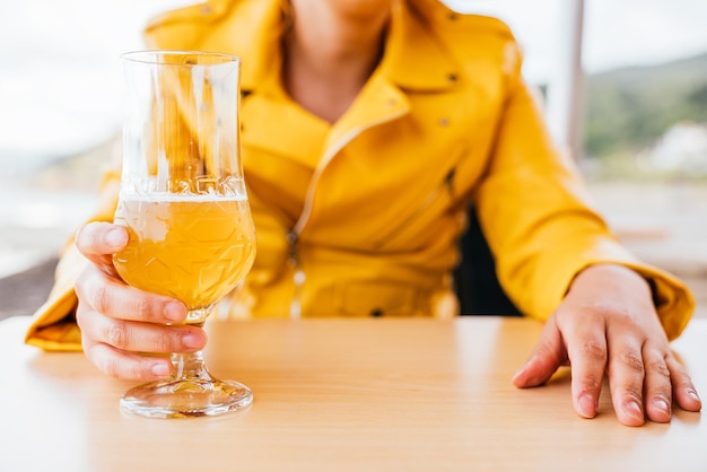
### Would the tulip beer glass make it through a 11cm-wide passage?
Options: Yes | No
Yes

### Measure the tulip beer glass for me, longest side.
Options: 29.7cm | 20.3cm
20.3cm

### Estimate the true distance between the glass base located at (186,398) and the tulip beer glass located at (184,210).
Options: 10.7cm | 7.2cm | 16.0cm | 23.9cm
10.7cm

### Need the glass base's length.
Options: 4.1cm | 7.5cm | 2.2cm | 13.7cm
7.5cm

